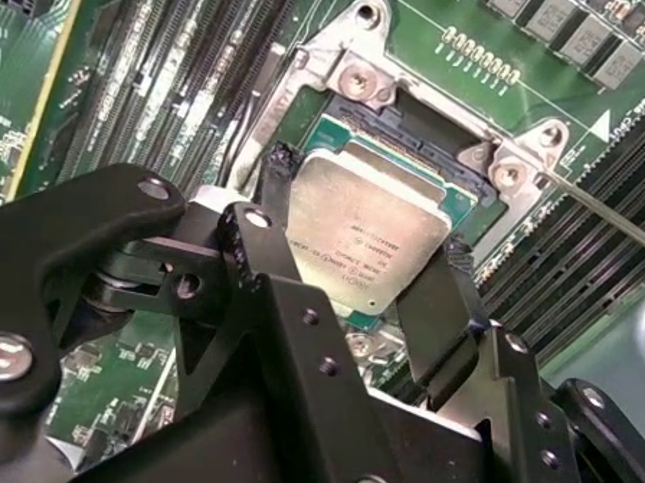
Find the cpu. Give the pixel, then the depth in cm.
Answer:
[370,224], 14.8 cm

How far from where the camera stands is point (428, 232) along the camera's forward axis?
0.488 ft

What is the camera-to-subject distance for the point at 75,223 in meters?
0.088

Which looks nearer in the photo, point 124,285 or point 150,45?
point 124,285

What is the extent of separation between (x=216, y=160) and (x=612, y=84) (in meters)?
0.097

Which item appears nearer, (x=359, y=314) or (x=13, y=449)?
(x=13, y=449)

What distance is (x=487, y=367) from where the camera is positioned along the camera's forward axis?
110 mm

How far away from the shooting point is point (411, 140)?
0.470 ft

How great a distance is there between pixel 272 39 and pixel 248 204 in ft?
0.139

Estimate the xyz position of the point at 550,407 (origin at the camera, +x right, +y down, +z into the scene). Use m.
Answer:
(0.041, 0.030, 0.101)

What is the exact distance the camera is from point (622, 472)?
0.097m

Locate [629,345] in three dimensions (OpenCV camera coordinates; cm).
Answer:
(9.5, 3.2, 17.5)

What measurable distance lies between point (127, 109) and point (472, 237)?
99 millimetres

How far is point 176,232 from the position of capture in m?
0.111

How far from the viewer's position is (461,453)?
87 mm

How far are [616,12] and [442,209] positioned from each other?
59 mm

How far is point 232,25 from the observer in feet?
0.431

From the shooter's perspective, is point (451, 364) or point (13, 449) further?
point (451, 364)
